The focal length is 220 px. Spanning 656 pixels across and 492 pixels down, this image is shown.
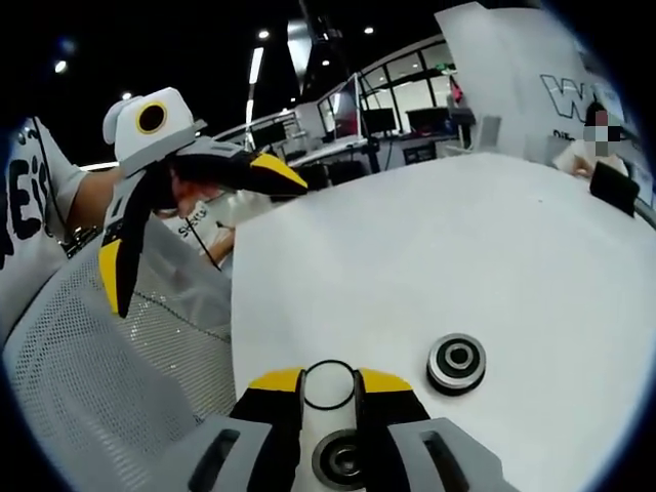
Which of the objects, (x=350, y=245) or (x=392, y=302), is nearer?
(x=392, y=302)

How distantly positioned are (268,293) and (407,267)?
0.170 m

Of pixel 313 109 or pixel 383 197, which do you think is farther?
pixel 313 109

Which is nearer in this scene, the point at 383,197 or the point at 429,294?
the point at 429,294

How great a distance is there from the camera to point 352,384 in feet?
0.458

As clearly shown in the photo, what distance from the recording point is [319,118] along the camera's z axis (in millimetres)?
4221

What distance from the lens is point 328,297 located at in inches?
8.98

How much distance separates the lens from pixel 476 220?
0.928 feet

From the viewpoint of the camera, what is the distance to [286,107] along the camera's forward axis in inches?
154.94

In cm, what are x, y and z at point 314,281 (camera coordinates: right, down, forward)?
(-1.9, 2.4, 25.9)

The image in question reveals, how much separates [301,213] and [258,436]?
47.1 cm

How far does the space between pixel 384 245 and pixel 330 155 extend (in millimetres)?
472

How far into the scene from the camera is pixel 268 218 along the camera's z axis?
20.72 inches

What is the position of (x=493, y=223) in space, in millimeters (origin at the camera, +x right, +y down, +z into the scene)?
(253, -58, 262)

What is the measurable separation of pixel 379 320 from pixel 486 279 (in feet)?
0.407

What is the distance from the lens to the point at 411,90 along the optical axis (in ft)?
8.528

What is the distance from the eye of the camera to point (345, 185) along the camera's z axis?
62.3cm
